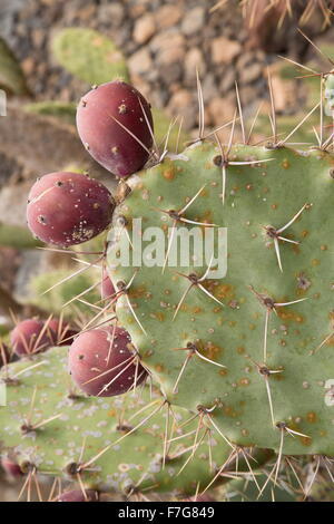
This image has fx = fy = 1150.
Tell me: the spot at pixel (226, 370) or the green cactus pad at (89, 55), which is nearer the camera? -> the spot at pixel (226, 370)
For this image, determine the depth of the purple cactus fruit at (116, 127). -> 727 millimeters
What is the depth value of the spot at pixel (328, 353)? -> 759 millimeters
What's the distance from my viewpoint to the spot at pixel (135, 213)? -> 737 millimeters
What's the camera depth reading for the spot at pixel (69, 214)? -> 722 millimeters
Measure the straight-line distance from the spot at pixel (328, 353) to the green cactus pad at (89, 55). -> 540 millimeters
I'm wondering how far the spot at pixel (226, 370) is from the purple cactus fruit at (116, 127). -> 175 millimeters
